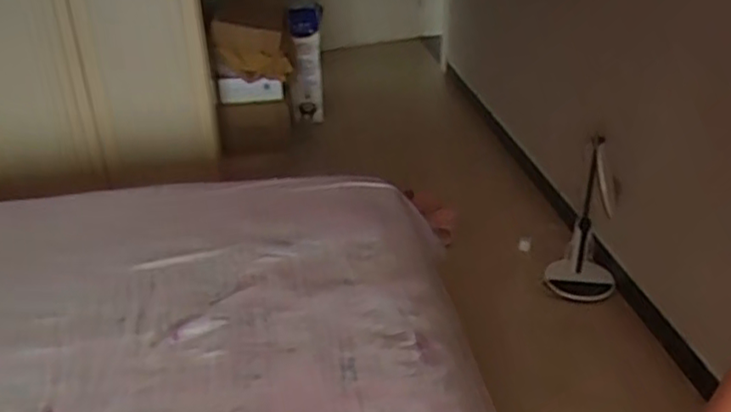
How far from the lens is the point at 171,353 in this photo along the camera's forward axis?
1.031 m

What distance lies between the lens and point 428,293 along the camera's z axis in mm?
1244

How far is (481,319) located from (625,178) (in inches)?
20.45

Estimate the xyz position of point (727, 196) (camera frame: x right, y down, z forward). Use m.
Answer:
(1.015, -0.026, 1.864)

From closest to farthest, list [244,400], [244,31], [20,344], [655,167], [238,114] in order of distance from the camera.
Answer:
[244,400] → [20,344] → [655,167] → [244,31] → [238,114]

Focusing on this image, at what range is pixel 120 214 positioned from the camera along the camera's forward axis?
1.351 metres

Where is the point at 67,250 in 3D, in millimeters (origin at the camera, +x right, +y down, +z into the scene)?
(-573, 85, 1275)

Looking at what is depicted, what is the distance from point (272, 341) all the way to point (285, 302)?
0.086 m

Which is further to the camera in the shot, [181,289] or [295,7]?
[295,7]

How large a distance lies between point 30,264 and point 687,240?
1.627 metres

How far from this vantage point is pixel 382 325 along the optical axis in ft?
3.557

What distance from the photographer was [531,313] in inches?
70.11

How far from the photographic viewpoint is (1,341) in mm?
1056

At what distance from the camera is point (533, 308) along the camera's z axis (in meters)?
1.797

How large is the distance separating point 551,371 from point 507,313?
20.1cm

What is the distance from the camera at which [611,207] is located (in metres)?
1.708

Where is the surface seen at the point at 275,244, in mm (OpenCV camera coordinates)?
(-172, 73, 1271)

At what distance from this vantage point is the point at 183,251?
126.3 cm

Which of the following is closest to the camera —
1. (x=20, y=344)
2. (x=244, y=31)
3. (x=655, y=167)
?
(x=20, y=344)

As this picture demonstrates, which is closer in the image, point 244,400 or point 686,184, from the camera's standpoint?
point 244,400

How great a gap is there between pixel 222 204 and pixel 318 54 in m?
1.552

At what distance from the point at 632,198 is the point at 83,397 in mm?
1396

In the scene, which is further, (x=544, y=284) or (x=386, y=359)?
(x=544, y=284)
